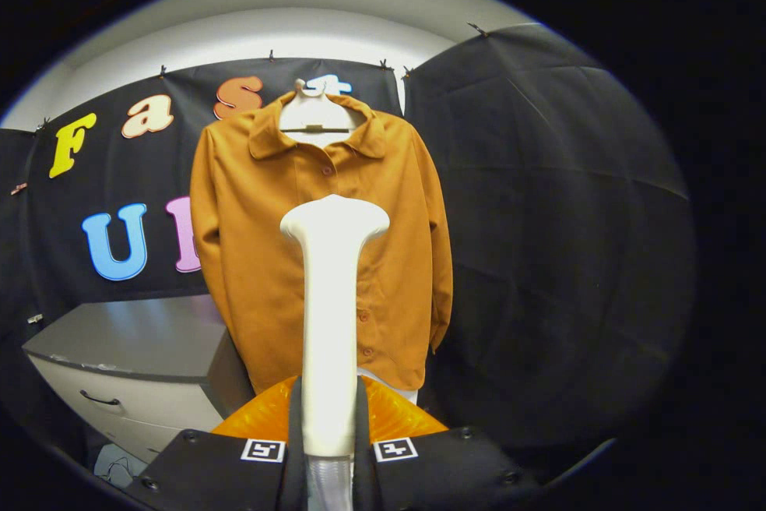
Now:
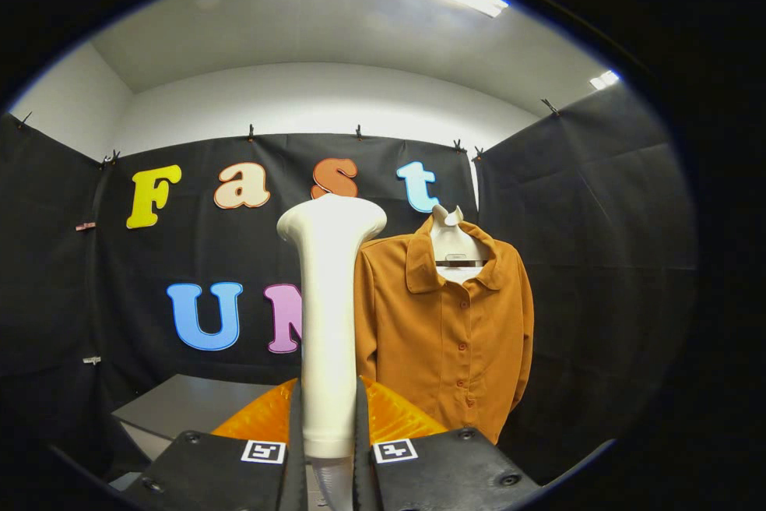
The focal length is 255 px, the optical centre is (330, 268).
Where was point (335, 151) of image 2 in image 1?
[243, 72]
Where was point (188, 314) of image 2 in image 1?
[101, 245]
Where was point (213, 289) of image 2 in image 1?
[120, 214]
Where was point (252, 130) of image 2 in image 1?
[164, 69]
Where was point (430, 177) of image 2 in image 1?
[345, 87]
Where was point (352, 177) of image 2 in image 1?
[256, 91]
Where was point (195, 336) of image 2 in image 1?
[109, 267]
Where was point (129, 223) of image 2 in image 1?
[51, 174]
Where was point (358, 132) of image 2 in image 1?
[270, 55]
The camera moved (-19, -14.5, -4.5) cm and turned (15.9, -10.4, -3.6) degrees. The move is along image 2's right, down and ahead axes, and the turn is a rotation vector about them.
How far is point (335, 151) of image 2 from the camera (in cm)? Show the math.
In image 1: (243, 72)
Lens distortion: too large to triangulate
Estimated depth: about 105.9 cm
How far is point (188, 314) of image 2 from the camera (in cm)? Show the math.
In image 1: (101, 245)
Lens distortion: too large to triangulate
Estimated depth: about 88.7 cm
